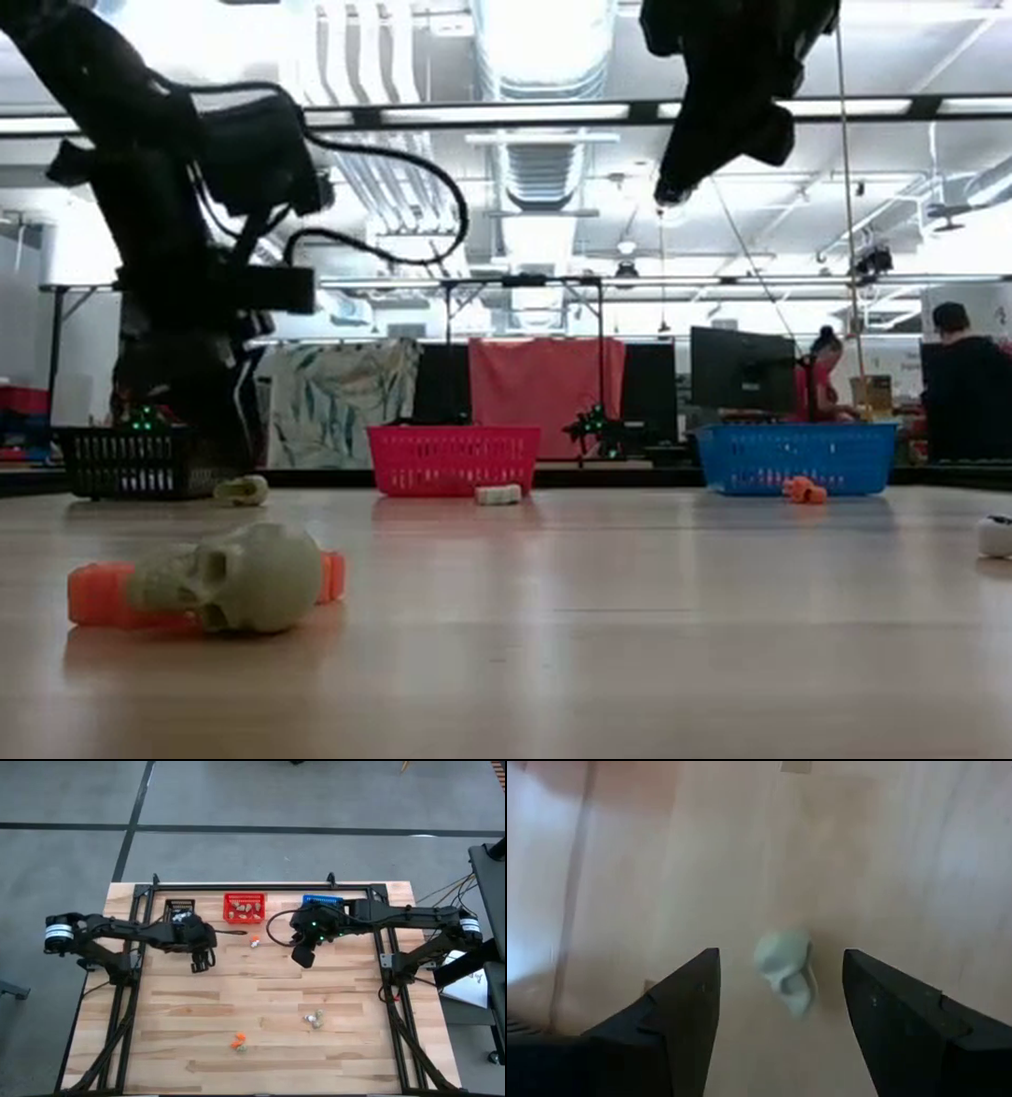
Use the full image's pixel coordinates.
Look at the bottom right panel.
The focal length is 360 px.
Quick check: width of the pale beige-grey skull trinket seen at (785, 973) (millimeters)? The width across the pale beige-grey skull trinket seen at (785, 973) works out to 19 millimeters.
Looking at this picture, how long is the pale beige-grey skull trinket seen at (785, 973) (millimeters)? In real life, the pale beige-grey skull trinket seen at (785, 973) is about 32 millimeters long.
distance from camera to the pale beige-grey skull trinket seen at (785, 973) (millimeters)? Measured from the camera, the pale beige-grey skull trinket seen at (785, 973) is 133 millimeters away.
